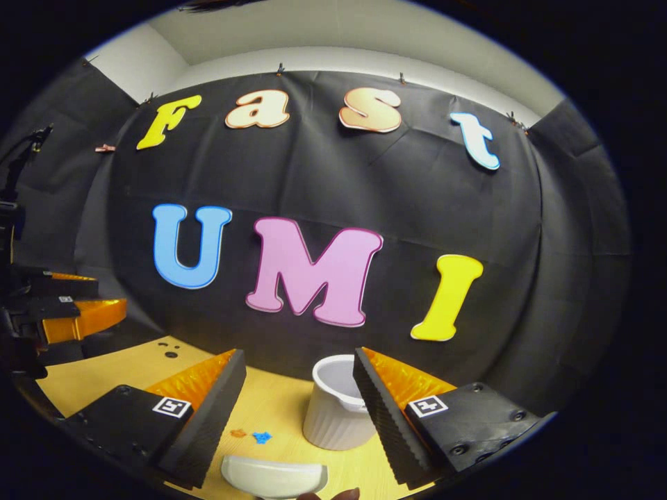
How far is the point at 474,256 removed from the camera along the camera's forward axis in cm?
54.1

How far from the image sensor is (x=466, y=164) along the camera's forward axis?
52.1 cm

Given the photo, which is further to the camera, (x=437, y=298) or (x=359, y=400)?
(x=437, y=298)

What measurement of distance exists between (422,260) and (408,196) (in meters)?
0.191

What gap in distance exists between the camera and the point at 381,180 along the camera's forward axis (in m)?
0.546

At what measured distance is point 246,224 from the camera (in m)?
0.577

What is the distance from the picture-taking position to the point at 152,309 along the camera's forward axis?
2.016 ft

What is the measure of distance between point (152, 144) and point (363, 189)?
784 millimetres

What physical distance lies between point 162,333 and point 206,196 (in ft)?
2.150

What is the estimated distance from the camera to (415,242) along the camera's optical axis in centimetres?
55.4

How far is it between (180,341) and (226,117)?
96.0cm

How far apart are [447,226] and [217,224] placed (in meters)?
0.644

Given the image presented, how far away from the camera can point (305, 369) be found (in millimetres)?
616

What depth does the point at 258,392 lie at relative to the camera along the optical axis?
1.669ft

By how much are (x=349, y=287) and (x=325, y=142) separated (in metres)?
0.450

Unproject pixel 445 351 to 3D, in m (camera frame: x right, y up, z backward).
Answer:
(0.366, -0.352, -0.567)

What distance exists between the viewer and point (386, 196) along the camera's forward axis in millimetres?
549

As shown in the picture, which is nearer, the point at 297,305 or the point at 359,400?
the point at 359,400

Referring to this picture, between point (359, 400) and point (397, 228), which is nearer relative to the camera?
point (359, 400)

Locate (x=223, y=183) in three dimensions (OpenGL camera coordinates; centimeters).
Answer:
(-31.7, 22.6, -56.8)

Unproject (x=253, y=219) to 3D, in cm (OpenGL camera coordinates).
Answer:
(-21.7, 9.8, -57.3)
